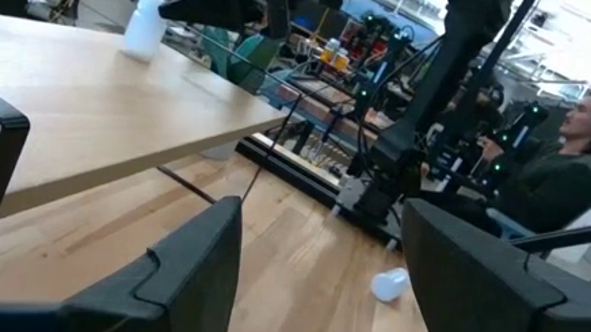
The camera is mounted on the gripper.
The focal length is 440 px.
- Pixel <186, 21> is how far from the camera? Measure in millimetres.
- 414 millimetres
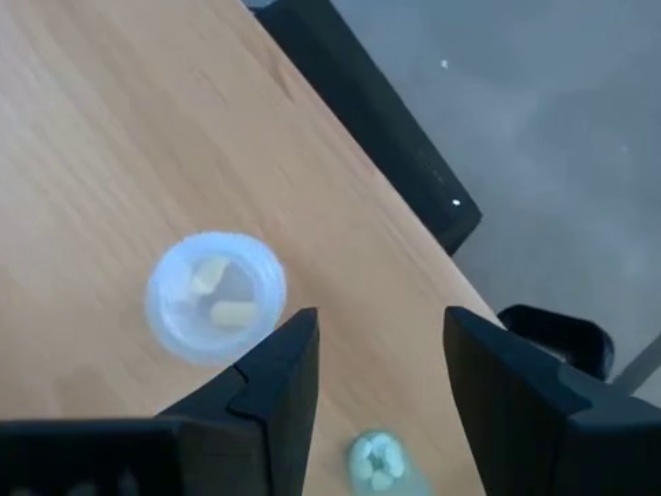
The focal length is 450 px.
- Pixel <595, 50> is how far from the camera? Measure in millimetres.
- 1258 millimetres
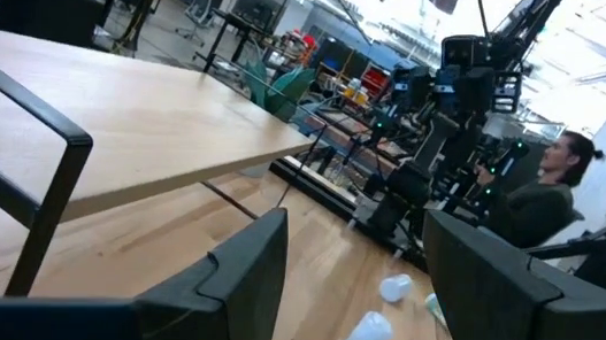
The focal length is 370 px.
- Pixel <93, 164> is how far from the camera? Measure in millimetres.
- 192 millimetres
